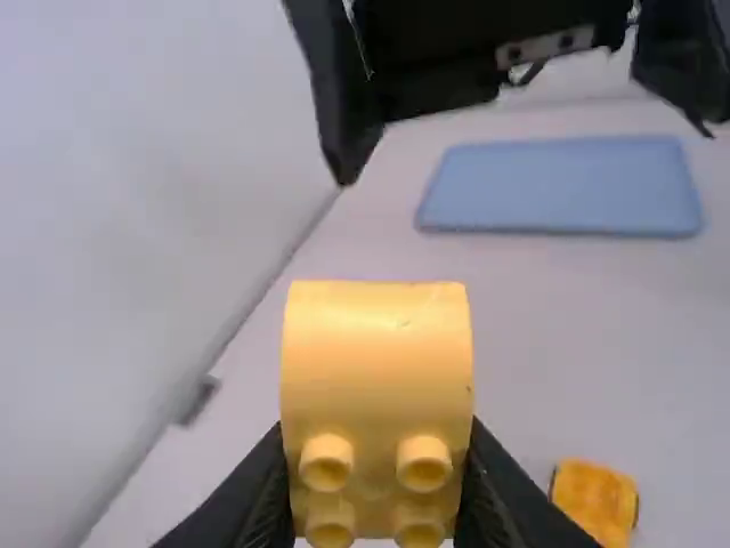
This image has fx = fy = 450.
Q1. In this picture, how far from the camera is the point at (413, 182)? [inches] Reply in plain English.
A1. The point at (413, 182) is at a depth of 30.8 inches.

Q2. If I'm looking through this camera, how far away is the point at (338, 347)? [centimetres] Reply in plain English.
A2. Relative to the camera, the point at (338, 347) sits at a depth of 7.4 centimetres.

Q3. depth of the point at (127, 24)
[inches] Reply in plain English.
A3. In camera coordinates, the point at (127, 24) has a depth of 17.6 inches.

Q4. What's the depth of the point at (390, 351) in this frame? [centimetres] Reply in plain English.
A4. The depth of the point at (390, 351) is 7.3 centimetres.

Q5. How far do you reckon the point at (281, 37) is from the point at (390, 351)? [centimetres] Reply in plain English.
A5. The point at (390, 351) lies at a distance from the point at (281, 37) of about 71.2 centimetres.

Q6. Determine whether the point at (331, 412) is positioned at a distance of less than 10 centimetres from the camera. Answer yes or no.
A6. Yes

